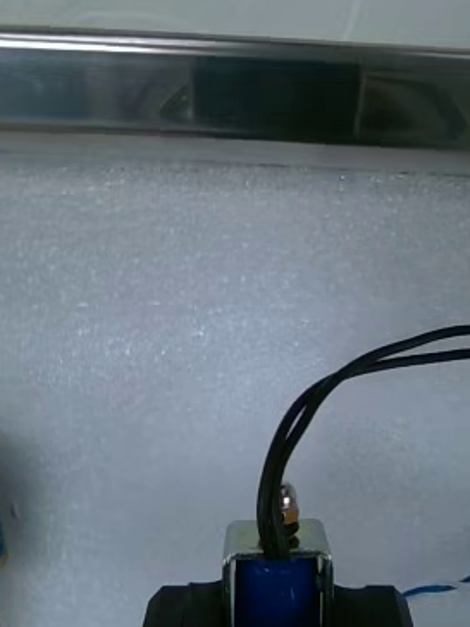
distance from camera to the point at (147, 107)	8.5 cm
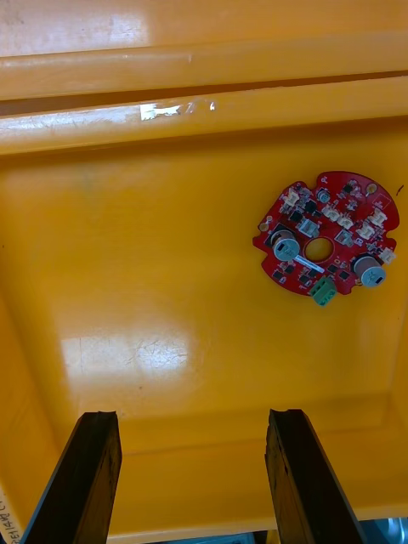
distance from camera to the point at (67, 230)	22.2 cm
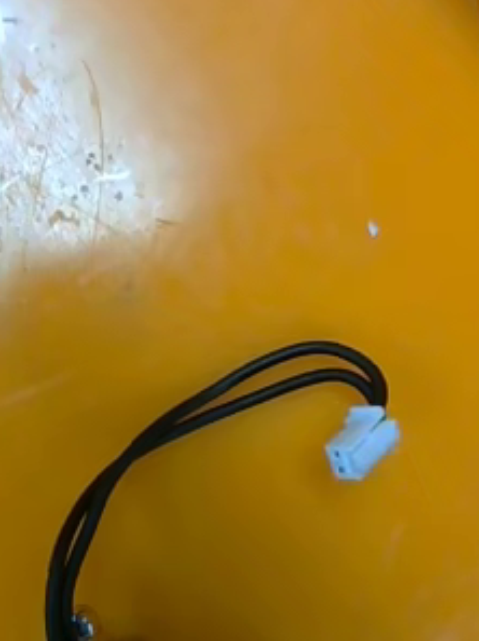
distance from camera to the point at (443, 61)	11.5 cm
